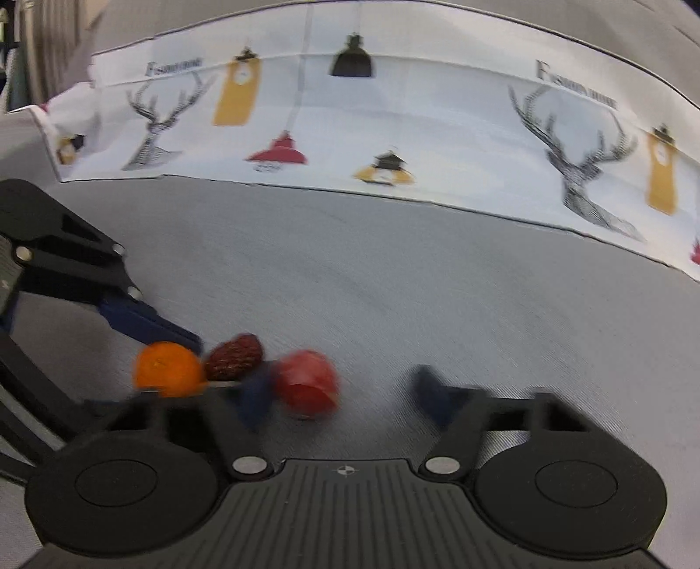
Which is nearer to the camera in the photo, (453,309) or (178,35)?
(453,309)

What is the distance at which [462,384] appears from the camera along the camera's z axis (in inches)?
6.02

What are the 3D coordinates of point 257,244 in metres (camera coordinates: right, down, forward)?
(-0.068, -0.038, 0.240)

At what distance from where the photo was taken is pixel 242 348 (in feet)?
0.432

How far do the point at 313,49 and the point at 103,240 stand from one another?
14.44 inches

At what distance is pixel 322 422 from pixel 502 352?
104 millimetres

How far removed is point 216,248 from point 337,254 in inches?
3.73

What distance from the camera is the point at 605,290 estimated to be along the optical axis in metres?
0.204

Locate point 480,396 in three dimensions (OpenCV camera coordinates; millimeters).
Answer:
(39, 30, 87)

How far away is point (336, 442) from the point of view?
13.2 cm

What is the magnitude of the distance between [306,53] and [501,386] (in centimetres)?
43.5

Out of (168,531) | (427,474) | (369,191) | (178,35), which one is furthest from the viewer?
(178,35)

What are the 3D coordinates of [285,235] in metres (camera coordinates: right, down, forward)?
(-0.049, -0.045, 0.249)

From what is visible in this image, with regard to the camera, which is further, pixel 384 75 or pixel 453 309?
pixel 384 75

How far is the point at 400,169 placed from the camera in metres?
0.330

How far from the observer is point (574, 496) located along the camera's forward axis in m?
0.040

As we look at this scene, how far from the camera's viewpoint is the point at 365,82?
343 mm

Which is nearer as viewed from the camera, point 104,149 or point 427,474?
point 427,474

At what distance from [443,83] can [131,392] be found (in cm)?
42.0

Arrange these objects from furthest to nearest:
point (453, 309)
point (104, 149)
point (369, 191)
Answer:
point (104, 149) → point (369, 191) → point (453, 309)

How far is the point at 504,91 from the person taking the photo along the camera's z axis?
11.92 inches

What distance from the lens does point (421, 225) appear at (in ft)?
0.855

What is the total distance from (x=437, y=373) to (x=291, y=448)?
0.262 feet
